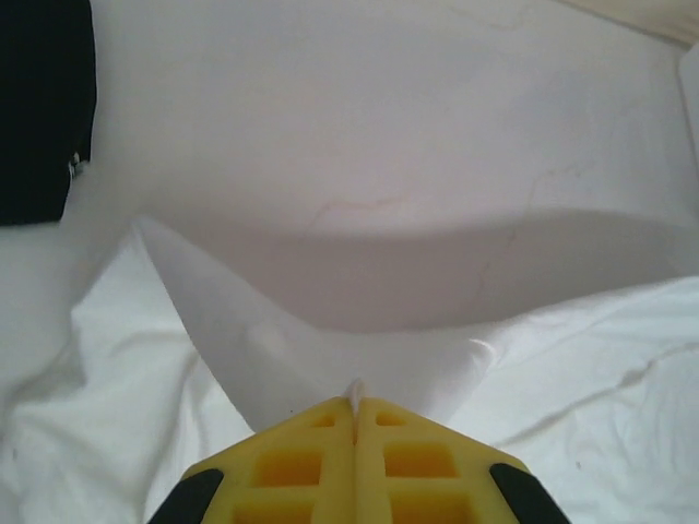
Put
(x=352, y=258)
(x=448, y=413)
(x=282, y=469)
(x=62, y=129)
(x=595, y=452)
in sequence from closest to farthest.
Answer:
1. (x=282, y=469)
2. (x=62, y=129)
3. (x=448, y=413)
4. (x=352, y=258)
5. (x=595, y=452)

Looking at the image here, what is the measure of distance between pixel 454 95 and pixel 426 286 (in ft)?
0.641

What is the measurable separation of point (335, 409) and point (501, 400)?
0.327m

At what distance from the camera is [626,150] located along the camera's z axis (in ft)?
1.671

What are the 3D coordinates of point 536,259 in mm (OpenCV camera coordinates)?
(182, -2, 418)

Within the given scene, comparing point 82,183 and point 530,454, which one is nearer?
point 82,183

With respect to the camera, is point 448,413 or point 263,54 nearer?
point 448,413

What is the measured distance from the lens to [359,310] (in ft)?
1.099

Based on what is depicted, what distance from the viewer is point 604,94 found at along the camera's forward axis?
513 mm

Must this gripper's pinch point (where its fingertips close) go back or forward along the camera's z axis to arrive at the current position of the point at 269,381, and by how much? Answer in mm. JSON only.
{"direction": "forward", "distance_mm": 120}

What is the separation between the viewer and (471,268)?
38.5 cm

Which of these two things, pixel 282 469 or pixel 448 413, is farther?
pixel 448 413

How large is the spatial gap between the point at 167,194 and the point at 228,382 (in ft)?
0.488

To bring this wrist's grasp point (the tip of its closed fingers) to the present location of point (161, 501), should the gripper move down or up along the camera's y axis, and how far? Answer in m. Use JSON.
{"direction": "down", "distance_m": 0.112}

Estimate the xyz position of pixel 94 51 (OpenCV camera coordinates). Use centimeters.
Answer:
(-17.0, -14.0, 28.3)

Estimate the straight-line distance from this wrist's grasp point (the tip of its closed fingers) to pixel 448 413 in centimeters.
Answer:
23.7

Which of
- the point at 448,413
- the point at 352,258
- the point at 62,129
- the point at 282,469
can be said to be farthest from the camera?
the point at 352,258

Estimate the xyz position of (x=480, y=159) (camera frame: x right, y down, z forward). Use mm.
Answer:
(126, -98, 415)

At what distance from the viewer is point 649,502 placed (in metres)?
0.412

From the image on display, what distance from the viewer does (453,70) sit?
42.4cm

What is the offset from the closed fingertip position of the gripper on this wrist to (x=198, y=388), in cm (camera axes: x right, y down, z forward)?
(-10.1, 4.8, 18.7)

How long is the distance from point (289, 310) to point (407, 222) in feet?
0.422

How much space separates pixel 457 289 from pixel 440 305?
2.3cm

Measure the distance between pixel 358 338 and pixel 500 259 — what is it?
0.539 ft

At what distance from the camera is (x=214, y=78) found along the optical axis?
326 mm

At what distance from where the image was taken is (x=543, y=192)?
440mm

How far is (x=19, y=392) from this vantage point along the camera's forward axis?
24.4 centimetres
